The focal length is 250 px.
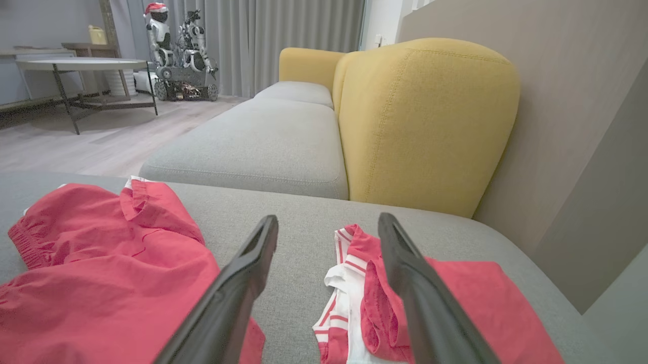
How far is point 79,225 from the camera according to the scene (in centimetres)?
28.7

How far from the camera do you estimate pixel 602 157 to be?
381mm

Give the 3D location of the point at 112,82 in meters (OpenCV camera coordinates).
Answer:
(-2.373, -1.348, 2.707)

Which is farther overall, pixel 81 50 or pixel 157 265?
pixel 81 50

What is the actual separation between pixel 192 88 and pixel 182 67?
0.281 metres

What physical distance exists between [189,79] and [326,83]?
1.703 m

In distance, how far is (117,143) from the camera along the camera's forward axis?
5.256 feet

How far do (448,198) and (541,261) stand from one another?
21.6 cm

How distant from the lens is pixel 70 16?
223.4 cm

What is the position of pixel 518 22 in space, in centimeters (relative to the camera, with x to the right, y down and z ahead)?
(45.7, -42.5, 56.0)

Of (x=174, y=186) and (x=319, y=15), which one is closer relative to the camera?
(x=174, y=186)

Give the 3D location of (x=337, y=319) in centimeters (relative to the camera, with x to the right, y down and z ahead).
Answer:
(1.3, 11.3, 24.0)

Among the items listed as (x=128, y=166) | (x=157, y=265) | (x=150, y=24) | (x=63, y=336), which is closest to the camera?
(x=63, y=336)

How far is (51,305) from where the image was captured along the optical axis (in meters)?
0.200

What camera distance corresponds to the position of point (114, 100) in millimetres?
2561

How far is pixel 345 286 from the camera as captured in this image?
0.277 metres

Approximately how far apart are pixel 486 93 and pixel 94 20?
3.839 m

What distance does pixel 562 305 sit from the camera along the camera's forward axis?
324 mm

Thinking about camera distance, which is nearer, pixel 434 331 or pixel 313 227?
pixel 434 331

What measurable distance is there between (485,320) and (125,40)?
4276 mm

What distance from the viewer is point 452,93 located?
0.482 m

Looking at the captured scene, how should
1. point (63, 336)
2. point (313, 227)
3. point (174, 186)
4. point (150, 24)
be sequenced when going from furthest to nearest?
point (150, 24)
point (174, 186)
point (313, 227)
point (63, 336)

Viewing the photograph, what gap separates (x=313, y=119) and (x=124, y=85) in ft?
9.364
